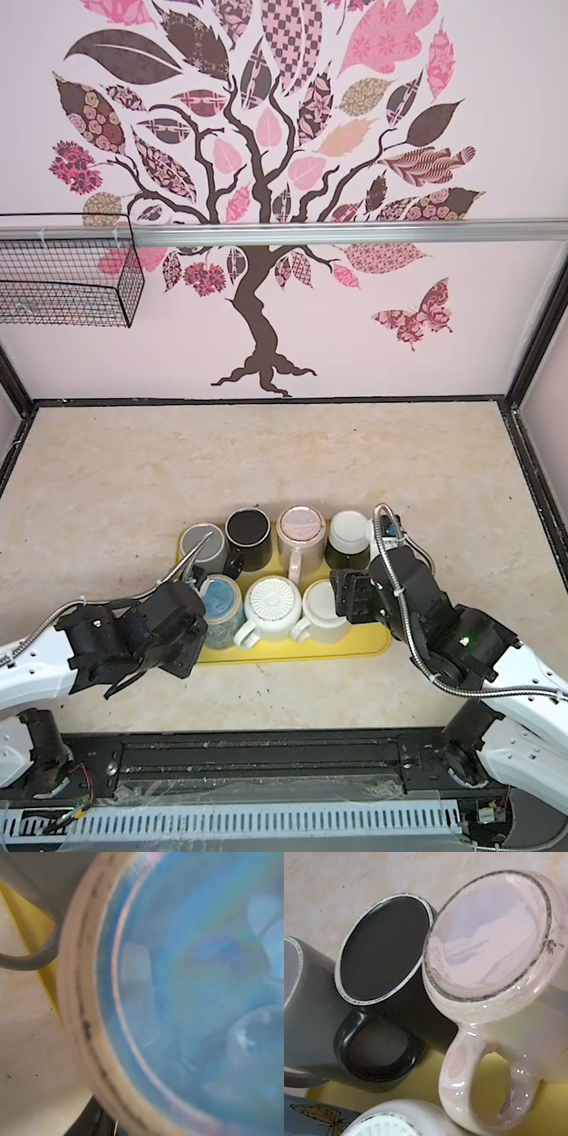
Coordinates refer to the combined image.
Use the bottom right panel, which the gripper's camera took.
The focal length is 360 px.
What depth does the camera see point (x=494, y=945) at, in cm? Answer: ~18.0 cm
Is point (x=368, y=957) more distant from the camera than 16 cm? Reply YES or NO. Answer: YES
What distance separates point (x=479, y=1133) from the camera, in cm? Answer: ~20.0 cm
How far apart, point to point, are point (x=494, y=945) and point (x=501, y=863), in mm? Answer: ~238 mm
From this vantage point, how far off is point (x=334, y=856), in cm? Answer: ~59.5 cm
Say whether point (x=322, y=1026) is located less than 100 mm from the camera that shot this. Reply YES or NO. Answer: NO
